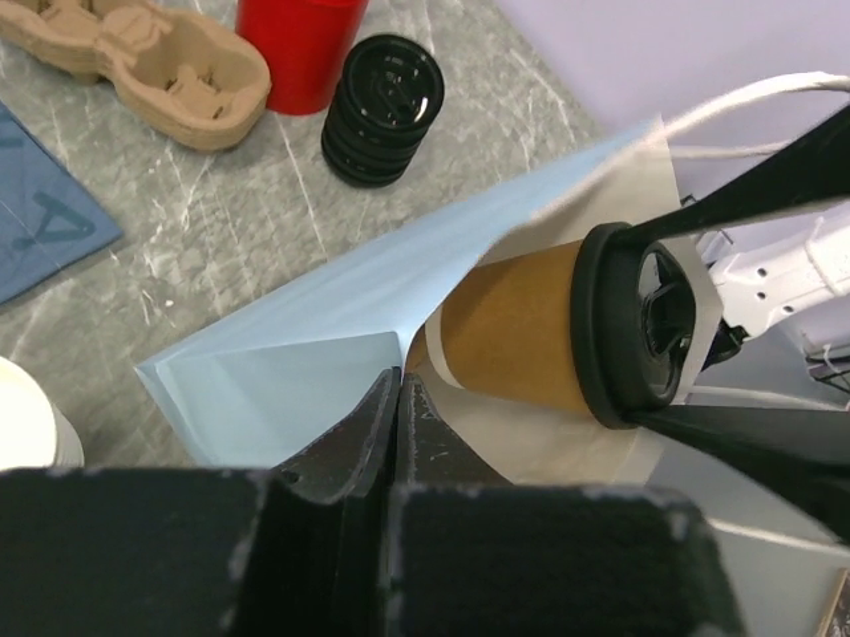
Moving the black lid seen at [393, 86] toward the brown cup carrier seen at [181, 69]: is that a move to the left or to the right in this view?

left

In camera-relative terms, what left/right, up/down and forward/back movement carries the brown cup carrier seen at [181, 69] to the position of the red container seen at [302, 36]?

right: 111 mm, then up: 17 mm, then back: 20 mm

